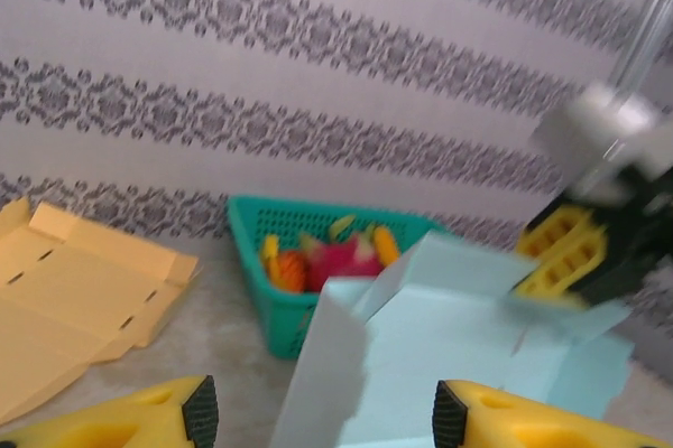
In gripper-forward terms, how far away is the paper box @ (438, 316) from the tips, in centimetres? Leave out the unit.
14.5
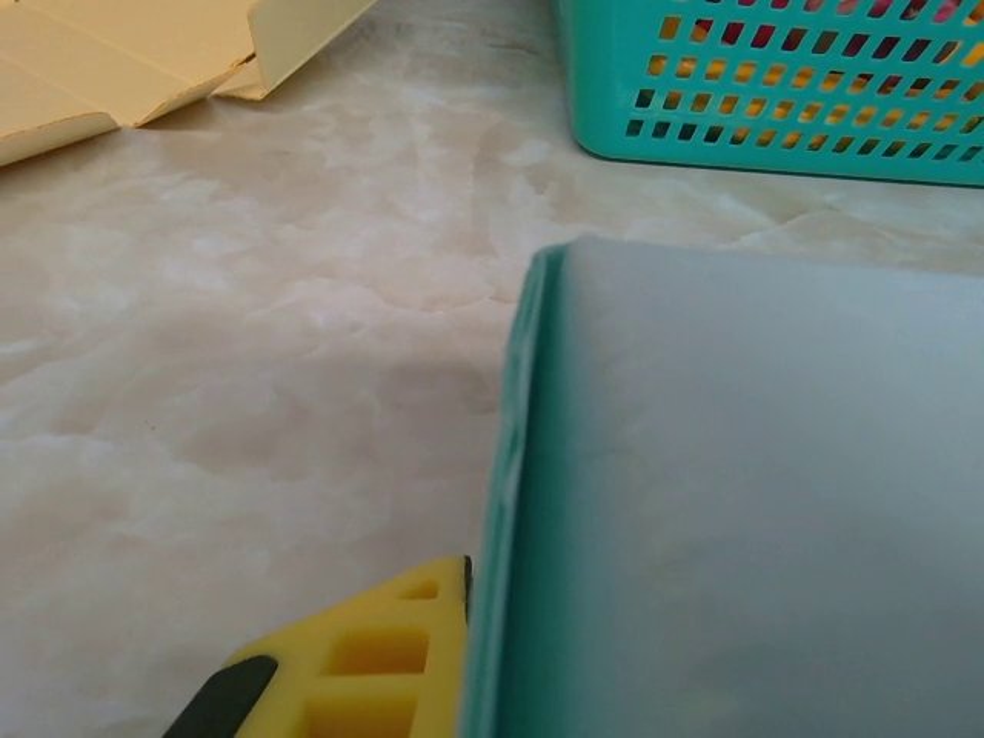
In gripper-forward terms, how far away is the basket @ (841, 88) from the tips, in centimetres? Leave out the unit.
17.1
